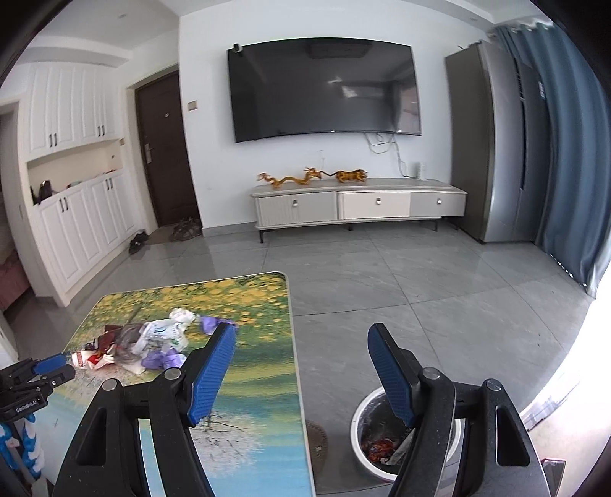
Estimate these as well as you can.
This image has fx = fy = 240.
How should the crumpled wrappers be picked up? Pinch them gently from above, a piece or two at a time, so that loose bits don't scatter.
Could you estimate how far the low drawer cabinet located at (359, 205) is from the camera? 170 centimeters.
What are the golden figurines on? They are on top of the low cabinet beneath the television.
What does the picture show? A living room with a wall-mounted television, a low cabinet, a tall grey fridge and blue curtains, with robot grippers in front near a printed table holding crumpled litter and a waste bin on the tiled floor.
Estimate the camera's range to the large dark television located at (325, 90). 145 centimeters.
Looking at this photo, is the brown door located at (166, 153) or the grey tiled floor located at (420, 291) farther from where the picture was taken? The brown door.
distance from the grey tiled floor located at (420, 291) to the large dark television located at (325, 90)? 160 centimeters.
